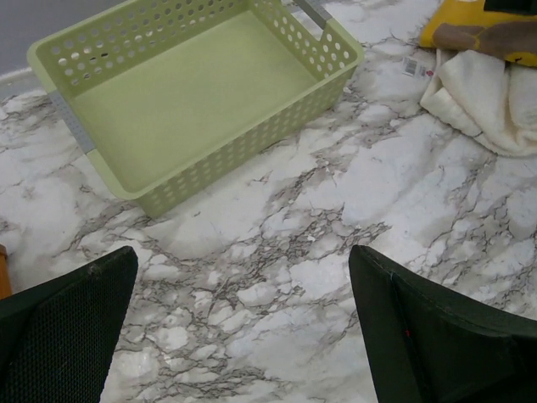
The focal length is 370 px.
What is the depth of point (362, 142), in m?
0.45
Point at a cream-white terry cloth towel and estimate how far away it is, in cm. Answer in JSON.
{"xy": [500, 102], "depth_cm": 42.5}
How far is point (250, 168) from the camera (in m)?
0.43
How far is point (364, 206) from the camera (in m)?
0.42
